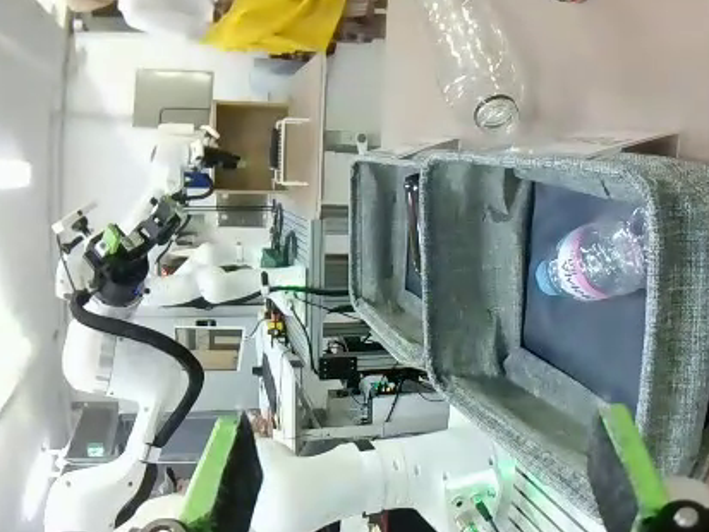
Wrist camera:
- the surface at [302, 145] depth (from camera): 228 centimeters
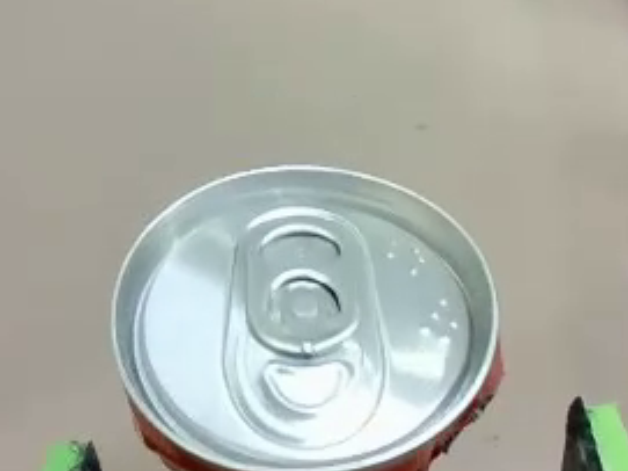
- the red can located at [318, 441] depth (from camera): 10 centimeters
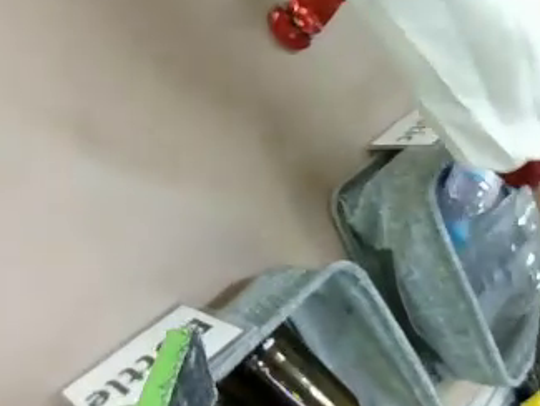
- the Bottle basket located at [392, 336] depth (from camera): 46 centimeters
